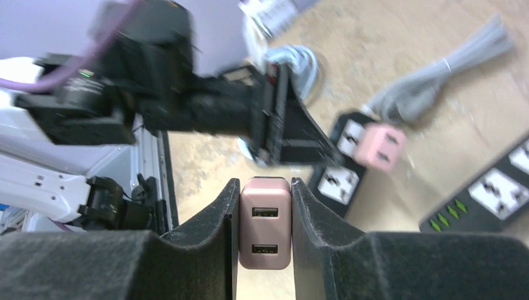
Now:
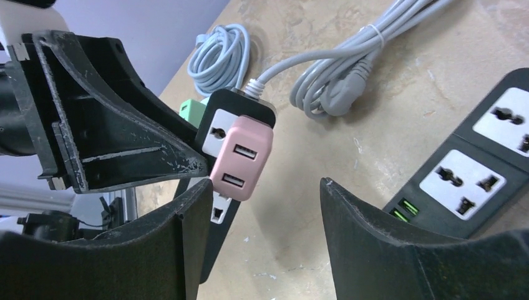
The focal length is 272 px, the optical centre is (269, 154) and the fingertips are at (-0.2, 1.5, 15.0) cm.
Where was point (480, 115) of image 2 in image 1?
[514, 151]
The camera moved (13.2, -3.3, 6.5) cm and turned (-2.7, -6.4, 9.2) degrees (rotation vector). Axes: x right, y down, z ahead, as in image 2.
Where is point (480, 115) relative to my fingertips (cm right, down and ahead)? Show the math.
In image 1: (514, 151)
Lens distortion: small
Corrected for the turn = (514, 151) rotated by (2.7, 6.4, -9.2) degrees = (572, 90)
Parallax in x = 572 - 480 = 92 px
Pixels from centre = 572 - 269 = 303 px
Depth = (focal length * move right - pixels from centre * move ahead) / parallax = (272 * 13.2 - 303 * 6.5) / 92 = (3590.4 - 1969.5) / 92 = 1620.9 / 92 = 17.6 cm
Right of the camera ~ 13.9 cm
Down from the camera ~ -2.5 cm
From the fingertips = (right, down, depth) - fingertips = (13.9, -2.5, 17.6) - (-0.2, 1.5, 15.0) = (14.1, -4.0, 2.6) cm
Is that point where the fingertips would close? no
